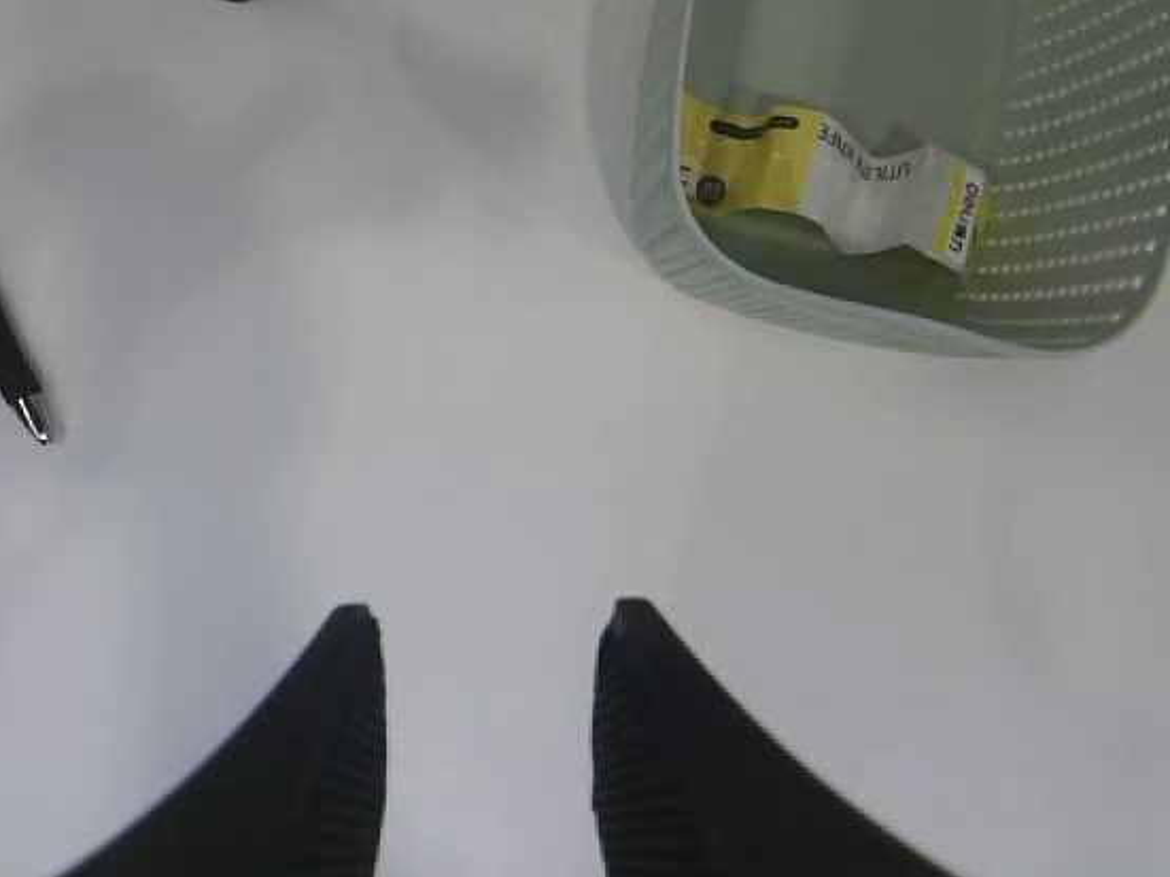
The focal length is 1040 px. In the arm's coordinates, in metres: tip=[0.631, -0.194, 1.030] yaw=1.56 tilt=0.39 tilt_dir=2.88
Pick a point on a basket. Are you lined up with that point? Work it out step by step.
Basket: at (659, 245)
Going straight down, the gripper lands at: (403, 454)
Offset right in the picture ~ 0.080 m
Offset up in the picture ~ 0.068 m
Picture right, in the arm's axes = (cos(yaw), sin(yaw)) = (cos(1.56), sin(1.56)) = (0.011, 1.000)
Picture up, in the arm's axes = (-sin(yaw), cos(yaw)) = (-1.000, 0.011)
Move = offset right * picture right + offset up * picture up = 0.080 * (0.011, 1.000) + 0.068 * (-1.000, 0.011) = (-0.067, 0.081) m
New position = tip + move = (0.631, -0.194) + (-0.067, 0.081) = (0.564, -0.113) m
Length of the move = sqrt((-0.067)**2 + 0.081**2) = 0.105 m
Lined up (within 0.02 m)? 0.105 >= 0.02, so no
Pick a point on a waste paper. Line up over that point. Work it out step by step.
Waste paper: at (829, 168)
Going straight down, the gripper lands at: (403, 454)
Offset right in the picture ~ 0.146 m
Offset up in the picture ~ 0.097 m
Picture right, in the arm's axes = (cos(yaw), sin(yaw)) = (cos(1.56), sin(1.56)) = (0.011, 1.000)
Picture up, in the arm's axes = (-sin(yaw), cos(yaw)) = (-1.000, 0.011)
Move = offset right * picture right + offset up * picture up = 0.146 * (0.011, 1.000) + 0.097 * (-1.000, 0.011) = (-0.095, 0.147) m
New position = tip + move = (0.631, -0.194) + (-0.095, 0.147) = (0.536, -0.047) m
Length of the move = sqrt((-0.095)**2 + 0.147**2) = 0.175 m
Lined up before moving (within 0.02 m)? 0.175 >= 0.02, so no
